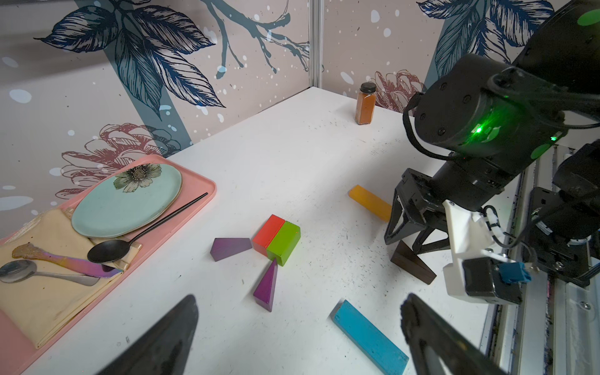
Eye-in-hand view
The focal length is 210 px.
Input: is pixel (x=375, y=125) nearer to camera compared to pixel (x=254, y=172)
Output: Nope
Input: Would you say pixel (x=185, y=91) or pixel (x=335, y=322) is farther from the camera?
Output: Pixel (x=185, y=91)
Input: pixel (x=348, y=201) further than 29 cm from cam
Output: Yep
